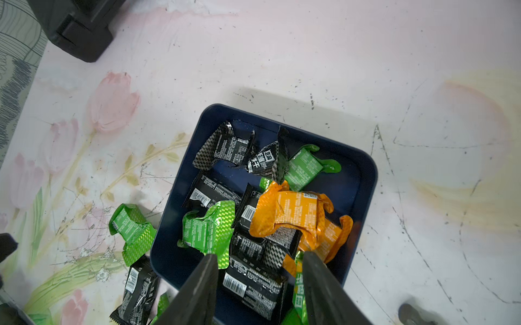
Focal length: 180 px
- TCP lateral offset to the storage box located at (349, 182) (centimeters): 10.3 right
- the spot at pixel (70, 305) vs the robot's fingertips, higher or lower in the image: lower
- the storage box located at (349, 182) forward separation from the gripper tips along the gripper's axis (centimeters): 11.3
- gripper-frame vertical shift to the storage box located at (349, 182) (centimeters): 2.7 down
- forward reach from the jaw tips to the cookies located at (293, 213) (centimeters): 7.7
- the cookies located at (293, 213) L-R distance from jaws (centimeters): 3.4 right
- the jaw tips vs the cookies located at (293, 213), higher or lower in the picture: lower
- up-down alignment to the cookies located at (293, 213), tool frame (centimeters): 3.8 down
